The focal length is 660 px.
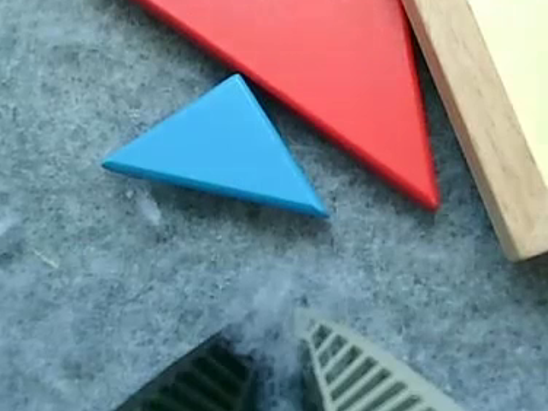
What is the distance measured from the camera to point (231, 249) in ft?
0.459

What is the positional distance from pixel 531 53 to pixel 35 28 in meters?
0.108

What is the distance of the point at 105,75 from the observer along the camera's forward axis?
0.149m

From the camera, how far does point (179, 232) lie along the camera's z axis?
142 mm

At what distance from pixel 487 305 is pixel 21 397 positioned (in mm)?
100

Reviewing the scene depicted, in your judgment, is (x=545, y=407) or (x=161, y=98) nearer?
(x=545, y=407)

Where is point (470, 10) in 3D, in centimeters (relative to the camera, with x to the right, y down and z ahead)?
(3.8, -3.8, 12.6)

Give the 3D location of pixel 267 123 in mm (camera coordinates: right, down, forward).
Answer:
(-1, -16, 133)

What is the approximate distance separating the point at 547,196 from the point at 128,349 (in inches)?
3.54

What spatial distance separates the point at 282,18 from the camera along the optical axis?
0.441 ft

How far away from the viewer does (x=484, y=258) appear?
13.0cm

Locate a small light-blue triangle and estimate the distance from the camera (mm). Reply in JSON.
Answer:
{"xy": [217, 149], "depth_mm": 133}

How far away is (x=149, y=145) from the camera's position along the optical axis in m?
0.135

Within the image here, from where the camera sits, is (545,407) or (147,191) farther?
(147,191)

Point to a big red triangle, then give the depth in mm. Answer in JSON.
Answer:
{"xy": [299, 10], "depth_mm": 134}

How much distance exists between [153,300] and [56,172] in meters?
0.036

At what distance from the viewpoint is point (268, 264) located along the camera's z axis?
13.8 centimetres

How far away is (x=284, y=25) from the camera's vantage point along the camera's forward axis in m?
0.134
